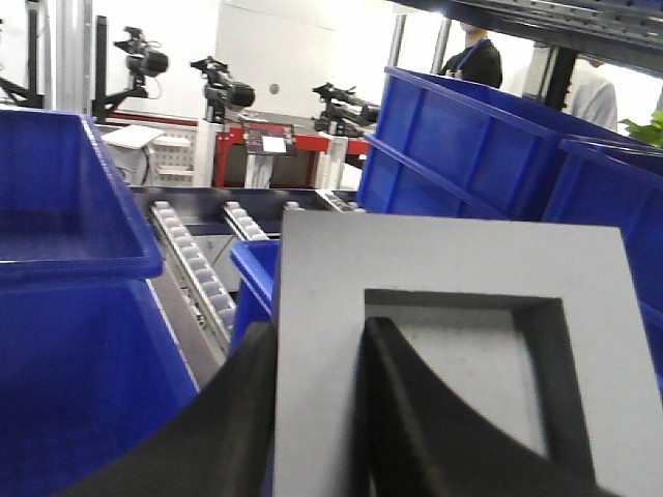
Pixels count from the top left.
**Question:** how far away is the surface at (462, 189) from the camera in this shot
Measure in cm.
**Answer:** 98.7

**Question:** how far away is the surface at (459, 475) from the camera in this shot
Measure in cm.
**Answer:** 6.3

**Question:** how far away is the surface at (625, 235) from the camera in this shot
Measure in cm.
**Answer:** 71.7

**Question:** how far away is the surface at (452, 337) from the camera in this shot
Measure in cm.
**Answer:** 13.3

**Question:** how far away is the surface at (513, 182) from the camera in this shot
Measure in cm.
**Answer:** 86.0

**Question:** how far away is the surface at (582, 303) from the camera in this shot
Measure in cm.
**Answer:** 13.0

